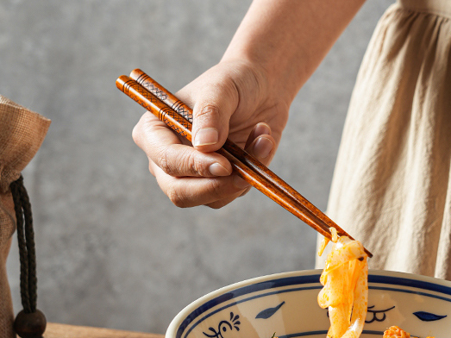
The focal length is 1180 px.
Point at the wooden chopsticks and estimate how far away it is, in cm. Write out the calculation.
Position in the image: (229, 151)
Opposite edges: (121, 75), (371, 254)
Size in the image = sqrt((371 - 121)^2 + (254 - 75)^2) = 307 px
Actual size: about 20.4 cm
Depth = focal length * actual size / size in the image = 1180 * 20.4 / 307 = 78.4 cm
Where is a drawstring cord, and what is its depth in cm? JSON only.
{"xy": [28, 287], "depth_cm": 84.1}
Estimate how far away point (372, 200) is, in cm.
97.8
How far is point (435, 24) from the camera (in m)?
0.924
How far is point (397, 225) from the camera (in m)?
0.984
